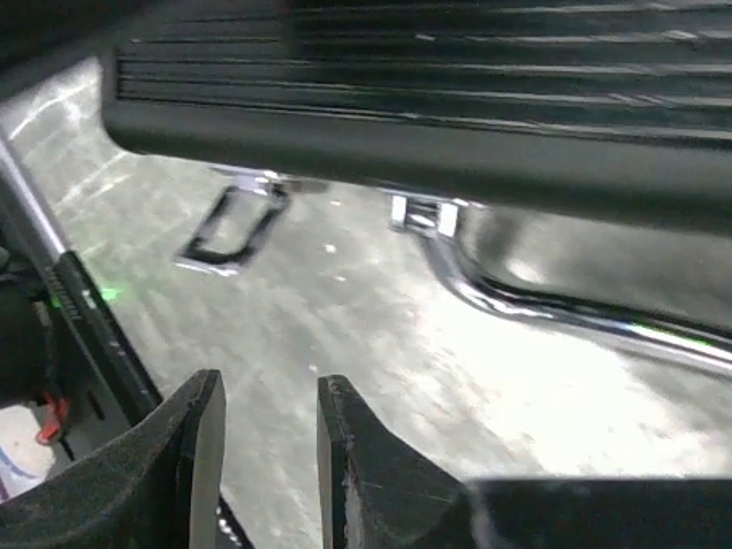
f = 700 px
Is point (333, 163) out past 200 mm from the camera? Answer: No.
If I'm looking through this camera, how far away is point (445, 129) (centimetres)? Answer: 14.4
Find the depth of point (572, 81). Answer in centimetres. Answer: 12.9
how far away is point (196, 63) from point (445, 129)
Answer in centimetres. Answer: 7.3
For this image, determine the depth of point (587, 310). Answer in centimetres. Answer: 18.6
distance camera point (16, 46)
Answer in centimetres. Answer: 10.2
